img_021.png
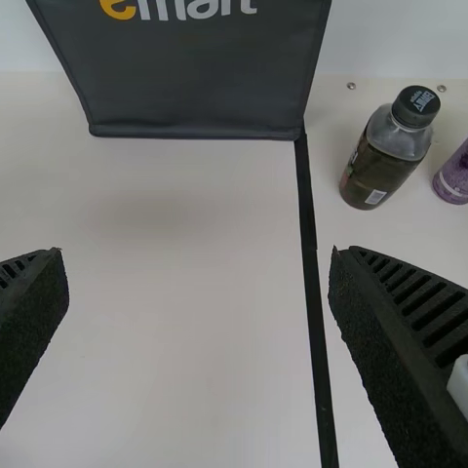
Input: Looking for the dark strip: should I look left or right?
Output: right
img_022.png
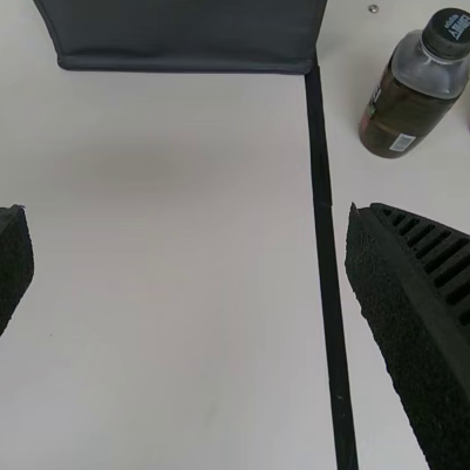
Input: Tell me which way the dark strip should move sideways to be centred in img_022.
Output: left
